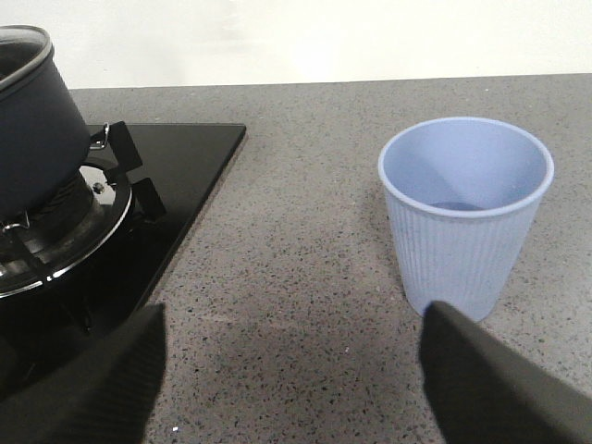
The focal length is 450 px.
Would a block dropped immediately to the image-left of the pale blue ribbed cup crowd the space between the pale blue ribbed cup and the shiny lid?
=> yes
Which way should the camera pan to bring the pale blue ribbed cup to the middle of the frame: left or right?
=> right
To tow the shiny lid toward the nearer side edge of the picture, do you pull it left?
=> yes
If you stood behind the camera looking the way it points, which hand would be on the side of the pot at (43, 133): right or left?
=> left
